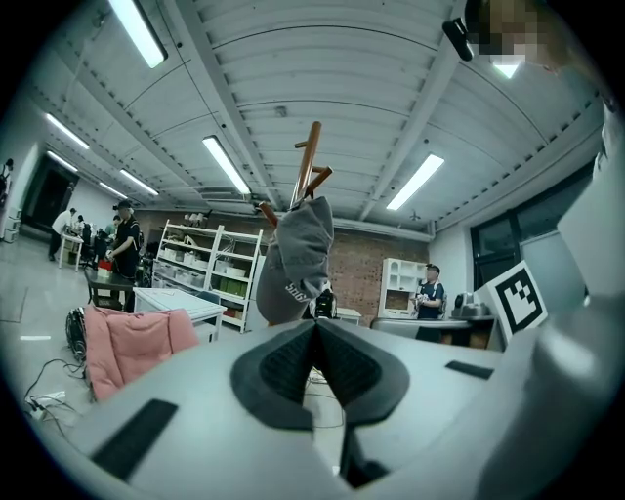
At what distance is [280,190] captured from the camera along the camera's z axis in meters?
2.767

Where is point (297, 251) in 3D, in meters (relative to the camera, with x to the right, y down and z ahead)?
(-0.021, 0.001, 0.216)

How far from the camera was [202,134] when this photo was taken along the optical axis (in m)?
1.424

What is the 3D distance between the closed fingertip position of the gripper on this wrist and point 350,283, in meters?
3.056

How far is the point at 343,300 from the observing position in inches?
115.18

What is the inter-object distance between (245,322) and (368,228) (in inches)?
115.56

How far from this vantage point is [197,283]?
244.8 cm

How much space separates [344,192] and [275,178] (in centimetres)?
125.0

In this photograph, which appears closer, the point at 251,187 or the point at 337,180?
the point at 337,180

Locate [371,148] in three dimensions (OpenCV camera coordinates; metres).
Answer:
(0.732, -1.250, 1.513)

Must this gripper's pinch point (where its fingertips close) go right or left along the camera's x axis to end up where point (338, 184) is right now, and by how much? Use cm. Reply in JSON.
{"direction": "right", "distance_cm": 44.0}

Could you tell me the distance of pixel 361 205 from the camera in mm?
2790

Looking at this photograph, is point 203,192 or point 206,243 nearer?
point 203,192

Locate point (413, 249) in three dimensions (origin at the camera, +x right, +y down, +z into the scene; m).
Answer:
(2.421, -0.029, 3.085)

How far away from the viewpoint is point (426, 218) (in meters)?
2.713

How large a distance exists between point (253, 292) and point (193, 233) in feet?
7.358

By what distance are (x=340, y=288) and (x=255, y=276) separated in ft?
5.573

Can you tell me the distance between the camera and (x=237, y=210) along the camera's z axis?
317.0cm

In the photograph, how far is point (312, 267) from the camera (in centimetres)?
22.0

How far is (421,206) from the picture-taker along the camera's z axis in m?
2.387

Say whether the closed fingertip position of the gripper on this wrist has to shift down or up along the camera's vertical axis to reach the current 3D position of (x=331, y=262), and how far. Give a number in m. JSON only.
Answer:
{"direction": "down", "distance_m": 0.191}

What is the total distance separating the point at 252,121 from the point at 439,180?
2.652m

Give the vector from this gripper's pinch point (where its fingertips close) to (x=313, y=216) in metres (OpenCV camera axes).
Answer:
(-0.004, -0.113, 0.139)

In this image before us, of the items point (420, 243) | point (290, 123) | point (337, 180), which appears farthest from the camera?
point (420, 243)

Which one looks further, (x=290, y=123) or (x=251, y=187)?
(x=251, y=187)

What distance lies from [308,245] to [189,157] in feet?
10.203

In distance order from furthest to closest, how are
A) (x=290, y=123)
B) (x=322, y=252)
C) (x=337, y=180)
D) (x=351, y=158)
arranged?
(x=337, y=180)
(x=351, y=158)
(x=290, y=123)
(x=322, y=252)
